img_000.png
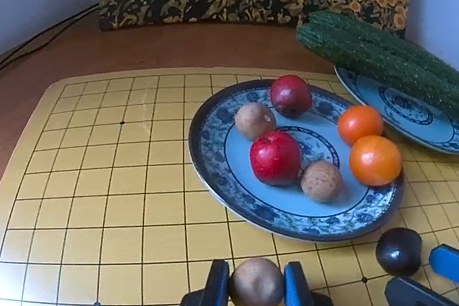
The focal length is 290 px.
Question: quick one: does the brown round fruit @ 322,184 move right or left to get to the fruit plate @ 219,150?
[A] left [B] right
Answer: [A] left

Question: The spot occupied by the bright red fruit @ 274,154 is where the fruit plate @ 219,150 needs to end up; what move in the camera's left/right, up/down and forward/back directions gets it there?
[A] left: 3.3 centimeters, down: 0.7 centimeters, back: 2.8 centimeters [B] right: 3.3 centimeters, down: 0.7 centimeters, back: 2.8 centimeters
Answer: [B] right: 3.3 centimeters, down: 0.7 centimeters, back: 2.8 centimeters

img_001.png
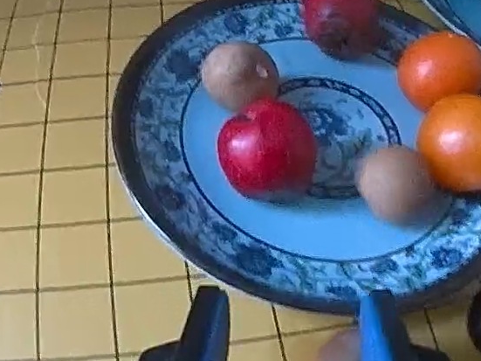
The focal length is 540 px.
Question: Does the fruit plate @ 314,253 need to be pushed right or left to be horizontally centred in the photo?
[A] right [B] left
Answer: [B] left

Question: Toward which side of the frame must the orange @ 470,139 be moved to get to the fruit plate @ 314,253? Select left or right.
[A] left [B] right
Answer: [A] left

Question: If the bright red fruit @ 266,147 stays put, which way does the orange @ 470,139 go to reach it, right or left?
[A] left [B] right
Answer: [A] left

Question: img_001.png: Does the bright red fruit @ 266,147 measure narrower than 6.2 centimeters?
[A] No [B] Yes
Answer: [B] Yes

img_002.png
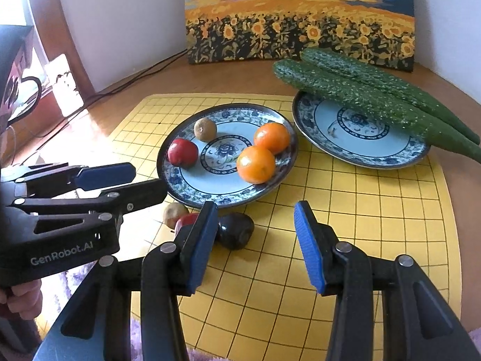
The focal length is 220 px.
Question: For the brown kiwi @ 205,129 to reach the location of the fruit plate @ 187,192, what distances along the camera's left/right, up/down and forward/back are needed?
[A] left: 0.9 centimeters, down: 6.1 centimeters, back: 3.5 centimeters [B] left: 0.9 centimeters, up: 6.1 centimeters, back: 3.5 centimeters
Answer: [A] left: 0.9 centimeters, down: 6.1 centimeters, back: 3.5 centimeters

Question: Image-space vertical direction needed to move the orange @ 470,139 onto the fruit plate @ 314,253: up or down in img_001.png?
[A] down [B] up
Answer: [A] down

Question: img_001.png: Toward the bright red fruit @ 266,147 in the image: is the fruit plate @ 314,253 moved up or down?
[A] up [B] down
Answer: [A] up

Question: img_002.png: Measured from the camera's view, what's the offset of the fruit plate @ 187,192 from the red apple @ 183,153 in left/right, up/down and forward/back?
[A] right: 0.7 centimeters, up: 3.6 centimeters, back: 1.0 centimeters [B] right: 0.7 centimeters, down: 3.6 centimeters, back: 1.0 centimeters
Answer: [B] right: 0.7 centimeters, down: 3.6 centimeters, back: 1.0 centimeters

